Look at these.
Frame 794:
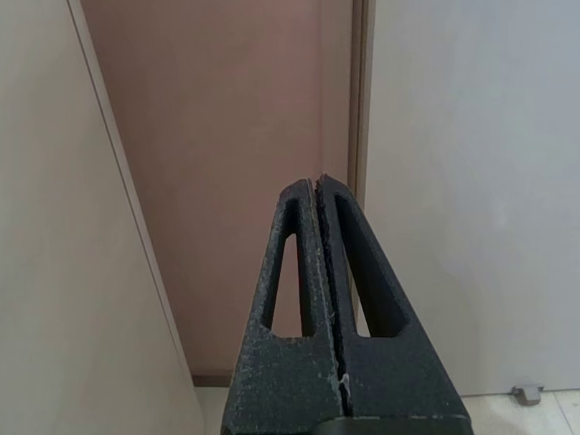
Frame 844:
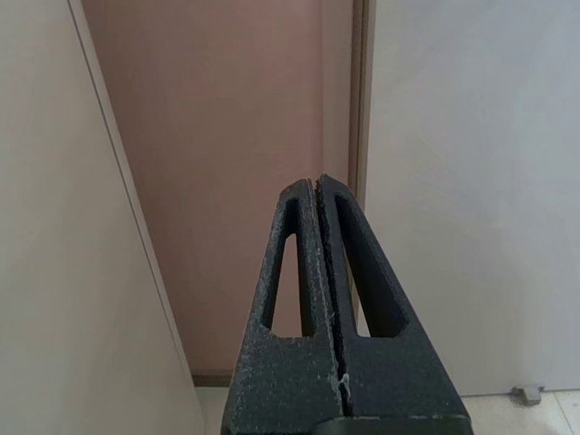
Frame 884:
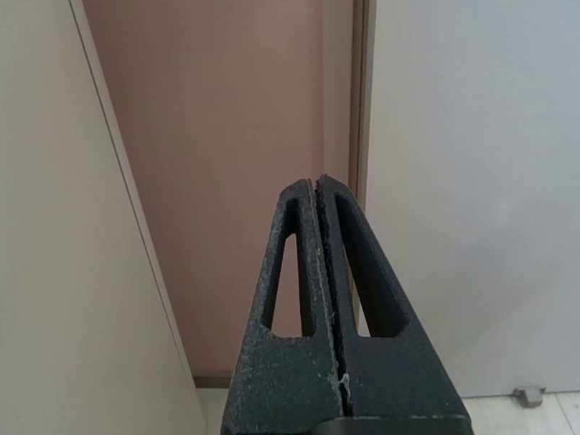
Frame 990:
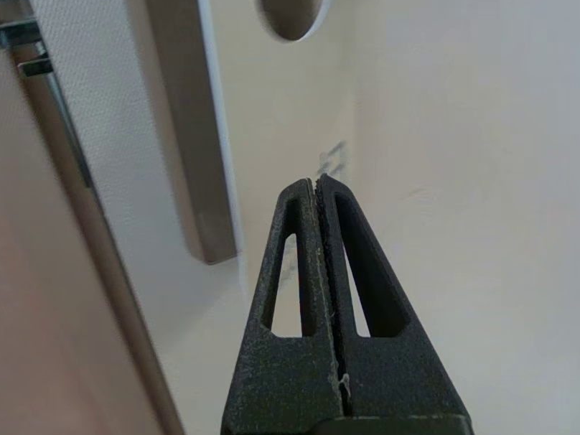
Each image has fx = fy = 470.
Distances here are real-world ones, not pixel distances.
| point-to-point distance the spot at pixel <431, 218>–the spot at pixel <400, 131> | 0.09 meters |
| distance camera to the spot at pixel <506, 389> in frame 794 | 0.85 meters |
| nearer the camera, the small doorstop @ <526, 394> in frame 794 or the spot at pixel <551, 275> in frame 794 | the spot at pixel <551, 275> in frame 794 |
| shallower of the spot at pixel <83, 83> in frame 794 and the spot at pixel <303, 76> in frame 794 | the spot at pixel <83, 83> in frame 794 |
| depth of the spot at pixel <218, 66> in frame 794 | 0.57 meters |
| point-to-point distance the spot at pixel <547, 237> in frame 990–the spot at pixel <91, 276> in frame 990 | 0.41 meters |
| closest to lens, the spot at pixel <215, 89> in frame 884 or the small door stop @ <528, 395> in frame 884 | the spot at pixel <215, 89> in frame 884 |
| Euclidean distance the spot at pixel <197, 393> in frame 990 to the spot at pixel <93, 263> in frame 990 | 0.13 meters |
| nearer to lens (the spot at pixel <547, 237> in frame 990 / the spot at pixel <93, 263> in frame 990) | the spot at pixel <93, 263> in frame 990 |
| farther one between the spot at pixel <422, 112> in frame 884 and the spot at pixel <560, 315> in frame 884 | the spot at pixel <560, 315> in frame 884 |
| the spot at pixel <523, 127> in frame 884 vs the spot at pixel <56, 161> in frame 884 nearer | the spot at pixel <56, 161> in frame 884 |
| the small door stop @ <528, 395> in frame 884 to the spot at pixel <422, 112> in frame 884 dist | 0.59 meters |
